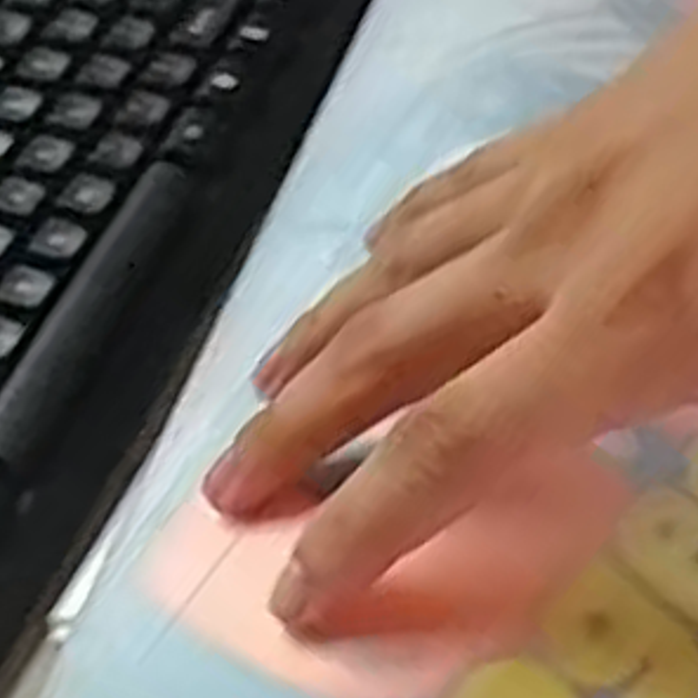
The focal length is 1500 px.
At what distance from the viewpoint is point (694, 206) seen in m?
0.249

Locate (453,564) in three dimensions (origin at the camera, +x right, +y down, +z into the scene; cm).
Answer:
(1.9, 3.9, 27.6)

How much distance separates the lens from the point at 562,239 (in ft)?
0.872

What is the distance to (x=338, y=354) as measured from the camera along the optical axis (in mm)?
287

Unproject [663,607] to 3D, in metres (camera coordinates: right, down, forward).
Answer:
(0.058, 0.048, 0.286)

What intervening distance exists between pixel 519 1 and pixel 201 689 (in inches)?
8.93

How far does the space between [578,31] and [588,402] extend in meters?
0.187

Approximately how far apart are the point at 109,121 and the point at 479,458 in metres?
0.238

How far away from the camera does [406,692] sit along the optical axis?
265 millimetres

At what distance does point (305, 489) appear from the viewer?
12.06 inches

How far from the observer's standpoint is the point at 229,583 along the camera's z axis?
293mm

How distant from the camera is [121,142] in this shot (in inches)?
17.69

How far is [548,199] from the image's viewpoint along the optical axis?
273 millimetres

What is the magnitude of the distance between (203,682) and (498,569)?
0.058 m

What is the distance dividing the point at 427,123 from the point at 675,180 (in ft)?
0.472

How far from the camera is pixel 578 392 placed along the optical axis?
250mm

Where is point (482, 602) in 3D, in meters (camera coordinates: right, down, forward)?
(0.024, 0.046, 0.274)
